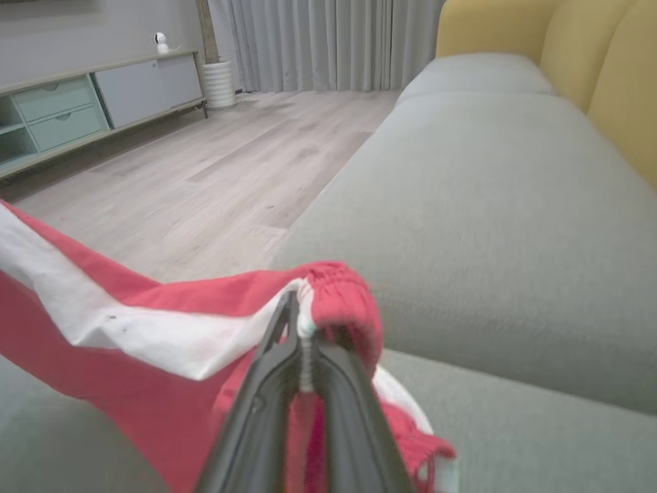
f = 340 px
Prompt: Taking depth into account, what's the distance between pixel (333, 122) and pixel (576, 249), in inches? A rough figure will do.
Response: 86 in

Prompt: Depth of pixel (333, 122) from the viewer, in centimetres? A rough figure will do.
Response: 241 cm

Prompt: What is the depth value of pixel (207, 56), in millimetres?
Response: 2984 mm

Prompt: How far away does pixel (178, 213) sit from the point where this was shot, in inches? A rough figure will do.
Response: 54 in

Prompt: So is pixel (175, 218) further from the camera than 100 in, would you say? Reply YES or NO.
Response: NO

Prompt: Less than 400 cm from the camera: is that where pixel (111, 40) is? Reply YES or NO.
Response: YES

